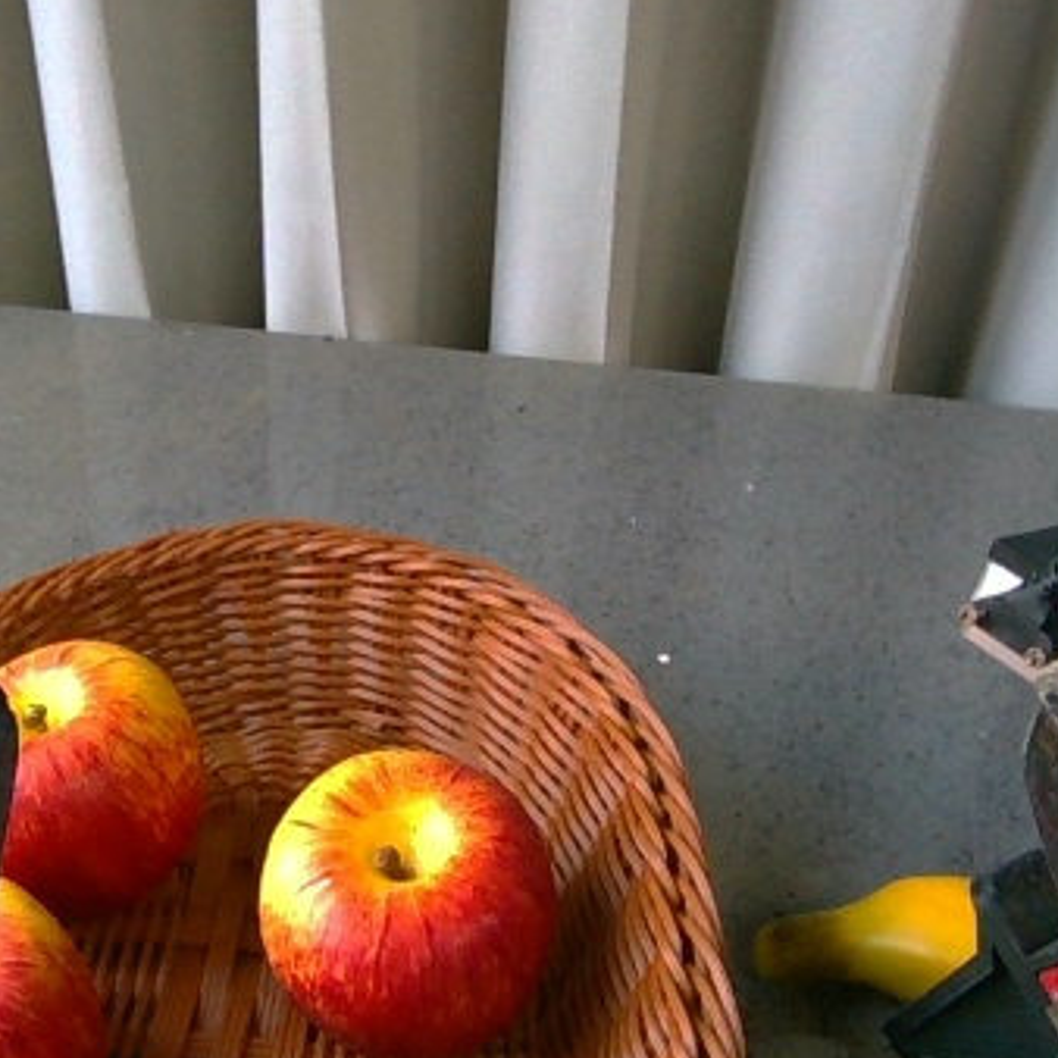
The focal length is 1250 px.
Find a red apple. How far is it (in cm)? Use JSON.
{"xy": [408, 893], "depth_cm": 28.2}
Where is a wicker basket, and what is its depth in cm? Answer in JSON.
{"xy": [317, 643], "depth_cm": 41.9}
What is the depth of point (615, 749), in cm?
34.1
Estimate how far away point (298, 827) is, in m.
0.30
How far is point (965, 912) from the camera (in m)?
0.34
